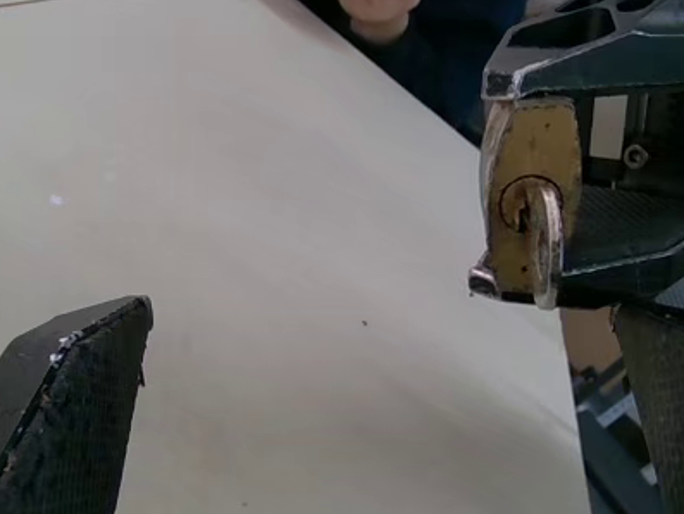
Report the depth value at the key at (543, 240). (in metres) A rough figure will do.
0.09 m
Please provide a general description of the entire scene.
A pale, largely bare table surface fills most of the view, with dark gripper fingers at the lower edges. At the upper right, a dark mechanical gripper holds a brass-coloured lock with a metal key in it. Part of a person in dark clothing is visible beyond the table at the top.
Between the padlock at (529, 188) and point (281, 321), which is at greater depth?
point (281, 321)
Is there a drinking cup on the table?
No, there is not.
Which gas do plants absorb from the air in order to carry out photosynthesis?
Plants absorb carbon dioxide from the air for photosynthesis.
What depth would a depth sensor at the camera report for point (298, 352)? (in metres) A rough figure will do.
0.27 m
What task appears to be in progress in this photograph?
A padlock with a key in its keyhole is being held by a gripper, apparently so that it can be locked or unlocked.
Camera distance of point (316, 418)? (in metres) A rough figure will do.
0.25 m
